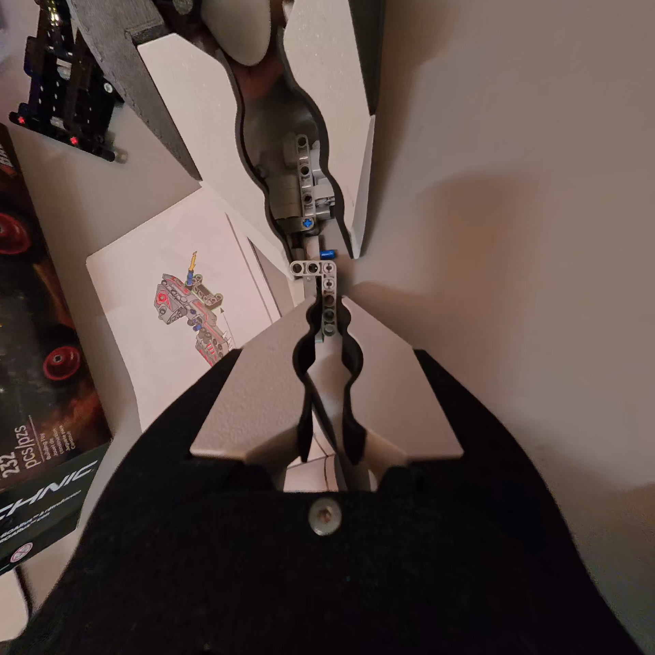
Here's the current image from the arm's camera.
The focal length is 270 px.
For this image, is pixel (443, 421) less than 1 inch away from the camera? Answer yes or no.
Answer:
no
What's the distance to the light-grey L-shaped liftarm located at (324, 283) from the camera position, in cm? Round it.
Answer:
Maybe 14 centimeters.
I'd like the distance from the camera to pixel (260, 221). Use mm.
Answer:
I'd say 126 millimeters.
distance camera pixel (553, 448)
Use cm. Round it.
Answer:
About 15 centimeters from the camera.
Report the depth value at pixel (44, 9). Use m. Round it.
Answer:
The camera is 0.17 meters from pixel (44, 9).
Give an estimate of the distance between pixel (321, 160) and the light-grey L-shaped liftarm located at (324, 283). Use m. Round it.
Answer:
approx 0.06 meters
